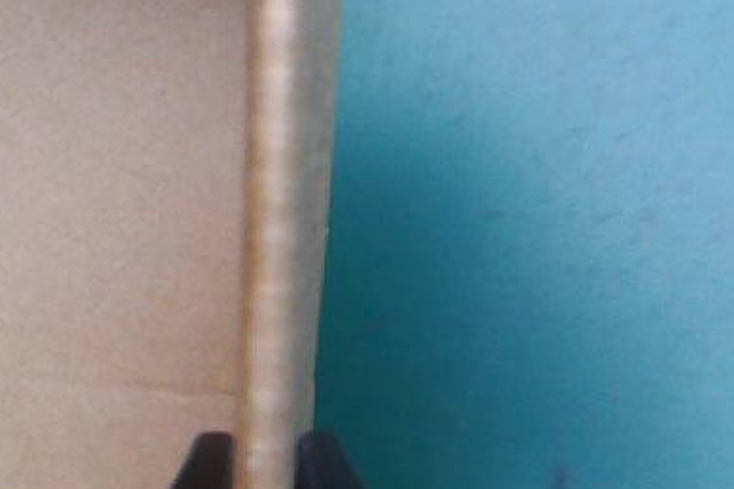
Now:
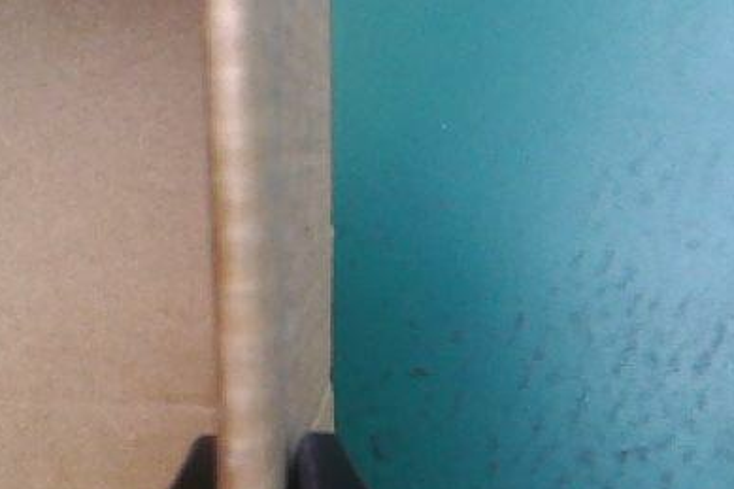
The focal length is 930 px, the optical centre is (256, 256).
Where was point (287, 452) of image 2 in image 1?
on the gripper
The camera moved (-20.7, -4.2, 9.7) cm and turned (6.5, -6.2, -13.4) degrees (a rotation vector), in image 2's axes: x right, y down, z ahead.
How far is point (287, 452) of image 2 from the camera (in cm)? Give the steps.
Same point in image 1: it moves with the camera, so can't triangulate
Depth by eye: about 10.1 cm
